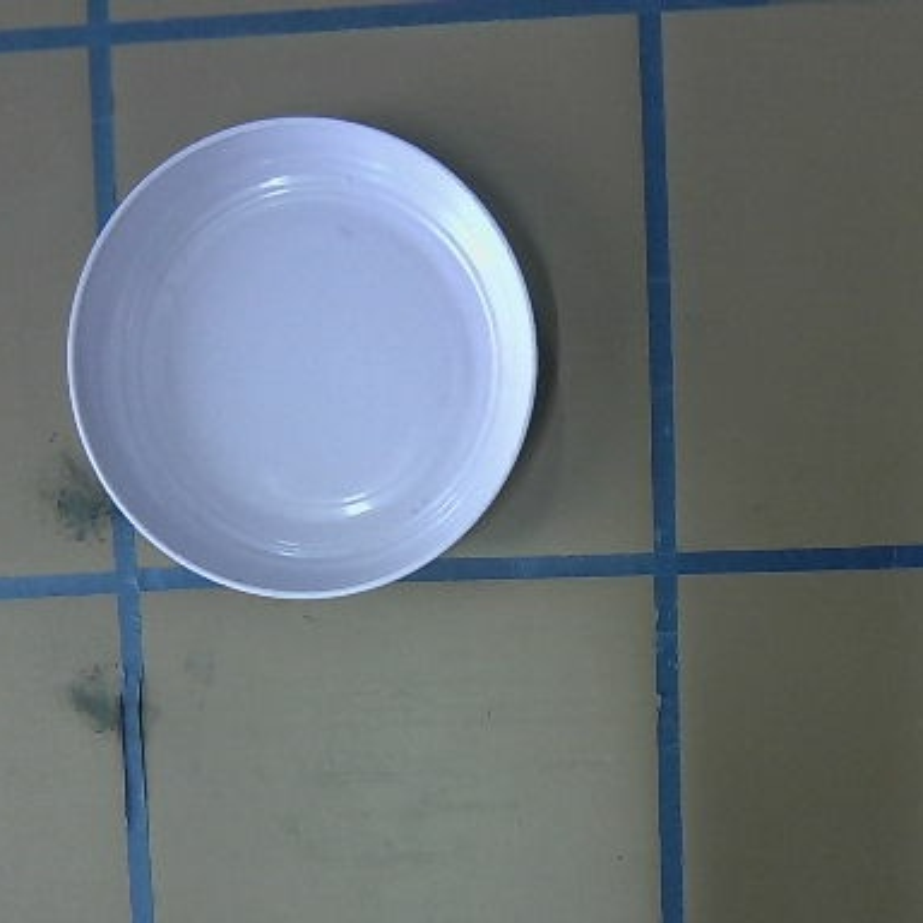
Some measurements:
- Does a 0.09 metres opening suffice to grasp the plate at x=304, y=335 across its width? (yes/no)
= No
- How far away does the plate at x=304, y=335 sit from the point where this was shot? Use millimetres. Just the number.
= 484
